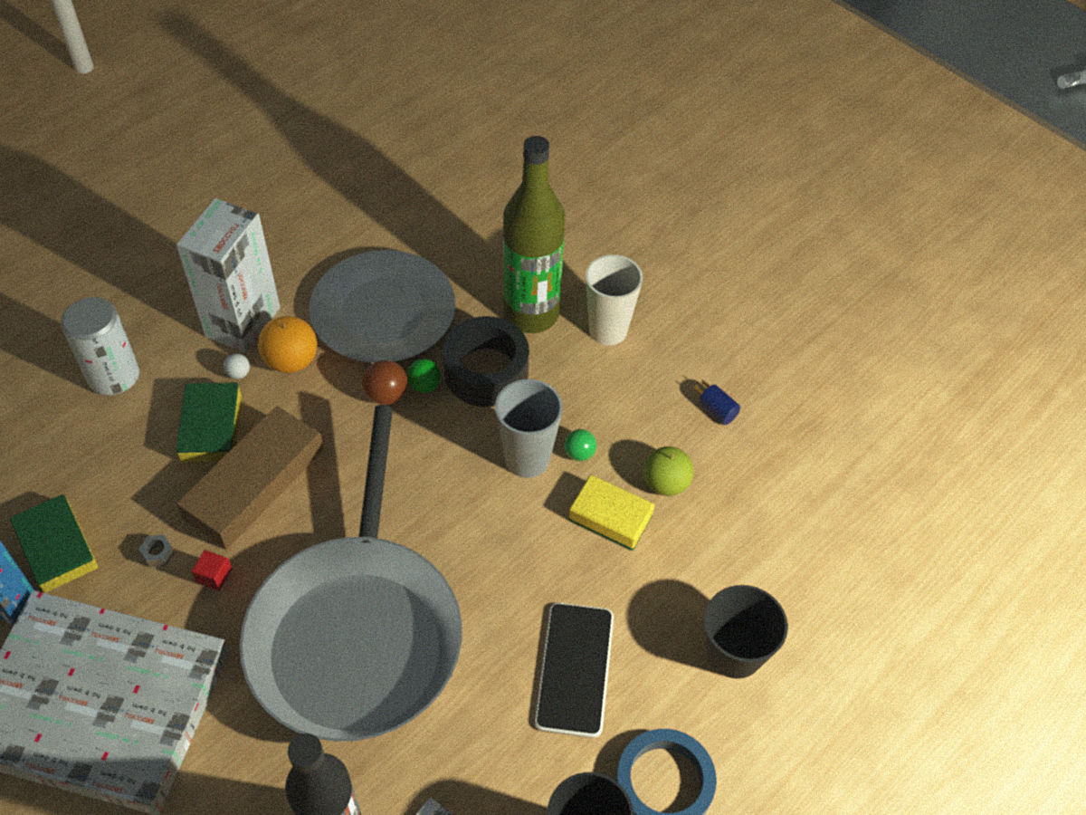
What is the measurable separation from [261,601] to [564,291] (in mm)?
597

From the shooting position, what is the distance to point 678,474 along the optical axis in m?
1.471

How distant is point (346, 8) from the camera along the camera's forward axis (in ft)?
6.636

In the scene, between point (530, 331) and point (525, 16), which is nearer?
point (530, 331)

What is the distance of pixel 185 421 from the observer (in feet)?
4.988

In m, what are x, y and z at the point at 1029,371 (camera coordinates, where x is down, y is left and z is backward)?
(-0.047, -0.641, -1.636)

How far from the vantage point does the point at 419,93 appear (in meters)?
1.911

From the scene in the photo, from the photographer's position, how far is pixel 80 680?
1.321 meters

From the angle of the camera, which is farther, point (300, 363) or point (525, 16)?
point (525, 16)

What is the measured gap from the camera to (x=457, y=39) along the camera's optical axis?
1.987 m

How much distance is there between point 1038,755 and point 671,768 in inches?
15.70

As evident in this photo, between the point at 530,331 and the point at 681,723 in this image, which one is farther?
the point at 530,331

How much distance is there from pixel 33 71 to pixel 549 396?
1.044m

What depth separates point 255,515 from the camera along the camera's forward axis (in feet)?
4.825

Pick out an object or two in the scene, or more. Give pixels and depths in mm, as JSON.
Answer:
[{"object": "cup", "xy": [607, 309], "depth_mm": 1568}, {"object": "phone", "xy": [575, 670], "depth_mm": 1371}]

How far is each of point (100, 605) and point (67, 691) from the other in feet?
0.398

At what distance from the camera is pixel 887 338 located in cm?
166.2

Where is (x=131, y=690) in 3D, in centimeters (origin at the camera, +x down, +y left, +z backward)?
(30.0, 43.6, -131.6)
